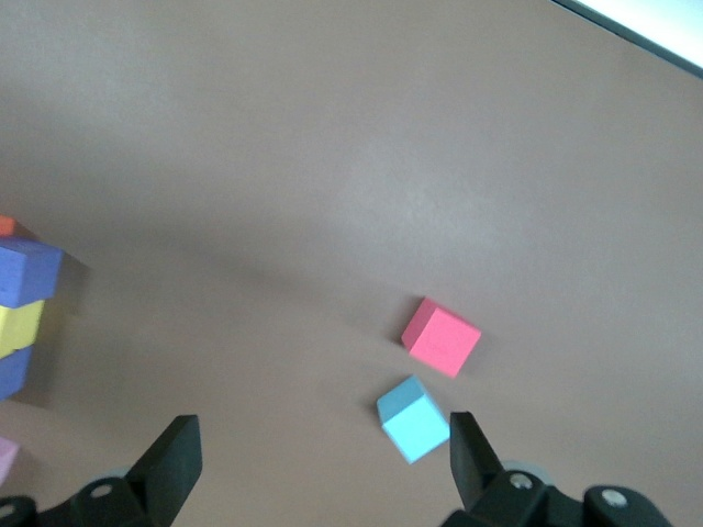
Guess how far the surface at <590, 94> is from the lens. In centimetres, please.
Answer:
49 centimetres
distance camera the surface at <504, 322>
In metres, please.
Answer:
0.52 metres
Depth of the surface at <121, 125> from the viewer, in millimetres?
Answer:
478 millimetres
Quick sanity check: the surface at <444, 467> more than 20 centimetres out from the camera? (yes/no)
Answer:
Yes
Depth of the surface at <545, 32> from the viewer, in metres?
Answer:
0.48 metres
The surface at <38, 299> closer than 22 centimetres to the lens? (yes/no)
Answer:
No
